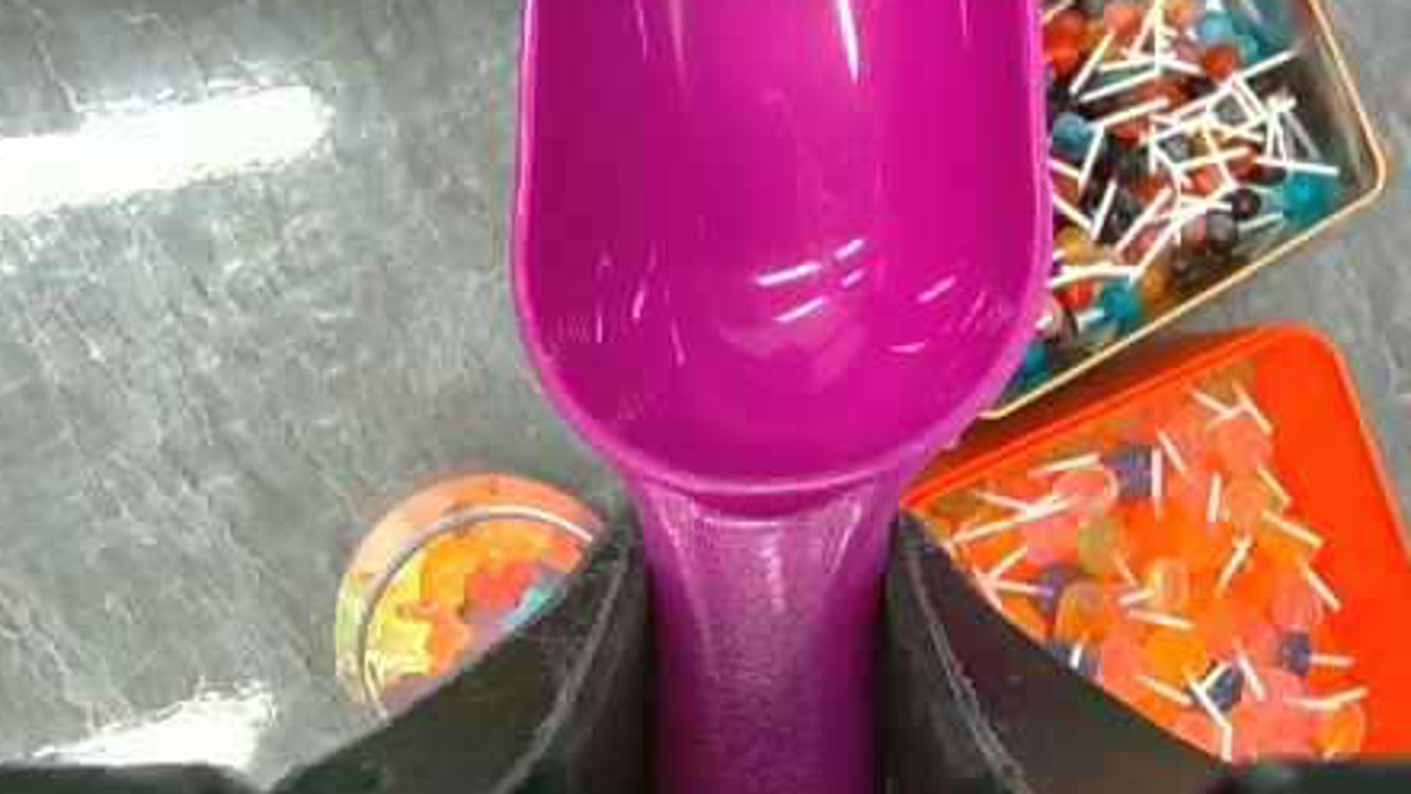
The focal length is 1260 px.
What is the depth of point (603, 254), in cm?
14.5
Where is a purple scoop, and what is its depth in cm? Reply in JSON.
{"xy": [779, 206], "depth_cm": 15.8}
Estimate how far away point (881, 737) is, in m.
0.123
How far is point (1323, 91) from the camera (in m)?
0.461
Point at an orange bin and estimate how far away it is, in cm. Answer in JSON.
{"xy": [1377, 632], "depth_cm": 46.9}
